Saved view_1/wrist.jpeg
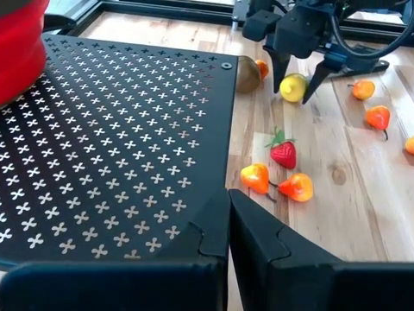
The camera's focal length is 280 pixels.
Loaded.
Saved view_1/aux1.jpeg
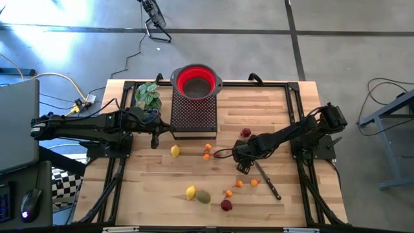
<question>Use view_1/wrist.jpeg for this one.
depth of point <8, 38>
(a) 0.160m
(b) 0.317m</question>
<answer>(a) 0.160m</answer>
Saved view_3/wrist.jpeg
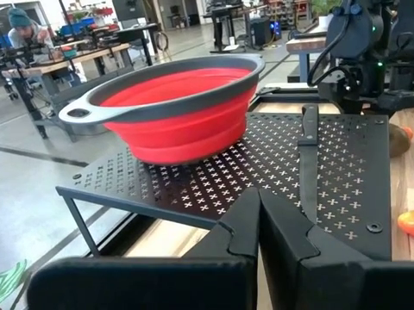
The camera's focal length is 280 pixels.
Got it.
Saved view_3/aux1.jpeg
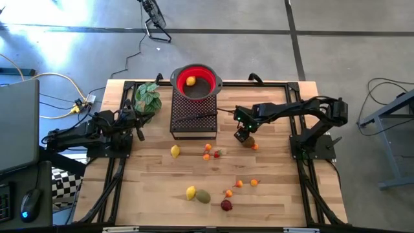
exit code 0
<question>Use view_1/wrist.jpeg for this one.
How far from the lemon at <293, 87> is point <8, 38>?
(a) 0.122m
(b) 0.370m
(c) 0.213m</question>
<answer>(b) 0.370m</answer>
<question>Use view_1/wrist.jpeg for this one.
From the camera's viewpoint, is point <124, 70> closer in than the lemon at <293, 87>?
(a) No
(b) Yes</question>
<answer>(b) Yes</answer>
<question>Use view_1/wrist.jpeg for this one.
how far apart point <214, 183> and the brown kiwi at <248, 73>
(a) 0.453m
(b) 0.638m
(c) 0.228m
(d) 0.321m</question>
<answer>(d) 0.321m</answer>
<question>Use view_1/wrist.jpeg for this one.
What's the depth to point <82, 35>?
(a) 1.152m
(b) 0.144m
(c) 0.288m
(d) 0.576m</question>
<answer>(d) 0.576m</answer>
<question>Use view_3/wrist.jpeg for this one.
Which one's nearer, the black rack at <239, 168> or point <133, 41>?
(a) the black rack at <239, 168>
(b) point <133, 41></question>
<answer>(a) the black rack at <239, 168></answer>
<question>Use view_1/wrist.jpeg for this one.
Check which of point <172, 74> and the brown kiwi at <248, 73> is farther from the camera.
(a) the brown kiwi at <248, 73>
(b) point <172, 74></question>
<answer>(a) the brown kiwi at <248, 73></answer>
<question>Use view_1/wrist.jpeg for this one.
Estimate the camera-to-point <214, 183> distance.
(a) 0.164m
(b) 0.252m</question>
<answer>(a) 0.164m</answer>
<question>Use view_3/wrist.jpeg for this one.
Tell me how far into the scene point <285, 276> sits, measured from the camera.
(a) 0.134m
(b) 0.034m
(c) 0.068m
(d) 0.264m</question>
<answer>(c) 0.068m</answer>
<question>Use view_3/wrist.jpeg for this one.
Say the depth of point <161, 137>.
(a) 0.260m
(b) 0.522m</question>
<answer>(a) 0.260m</answer>
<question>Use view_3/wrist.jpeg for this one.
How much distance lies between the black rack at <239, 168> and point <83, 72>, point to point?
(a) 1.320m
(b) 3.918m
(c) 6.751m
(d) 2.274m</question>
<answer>(b) 3.918m</answer>
